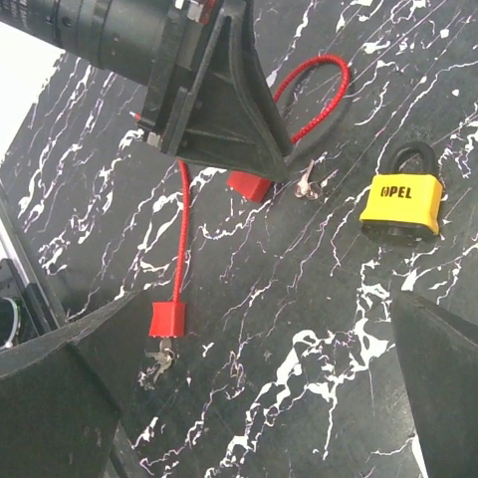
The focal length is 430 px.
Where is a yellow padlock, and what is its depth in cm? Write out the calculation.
Position in the image: (400, 213)
Edges: (370, 189), (442, 196)
Apparent size = sqrt((442 - 370)**2 + (196 - 189)**2) = 72 px
Physical size ~ 4.6 cm
Depth = focal length * physical size / apparent size = 430 * 4.6 / 72 = 27.5 cm
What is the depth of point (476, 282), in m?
0.271
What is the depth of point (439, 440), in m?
0.107
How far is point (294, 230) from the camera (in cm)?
35.1
